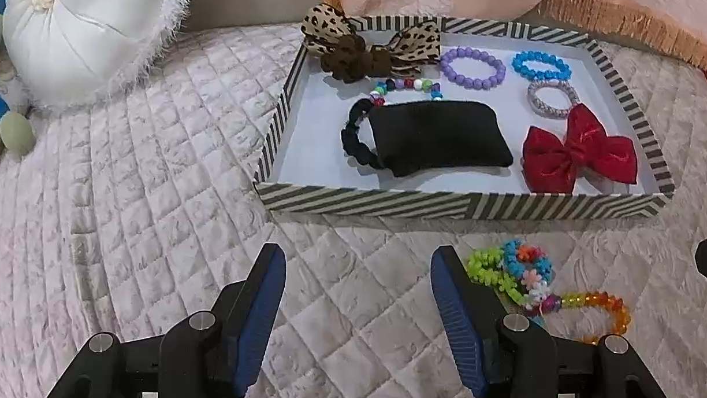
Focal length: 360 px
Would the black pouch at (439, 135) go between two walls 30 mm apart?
no
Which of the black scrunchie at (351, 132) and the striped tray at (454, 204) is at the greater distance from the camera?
My answer is the black scrunchie.
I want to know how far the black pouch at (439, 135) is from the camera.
The depth is 252 mm.
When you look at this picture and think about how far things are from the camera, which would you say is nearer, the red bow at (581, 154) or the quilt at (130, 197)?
Closer: the red bow
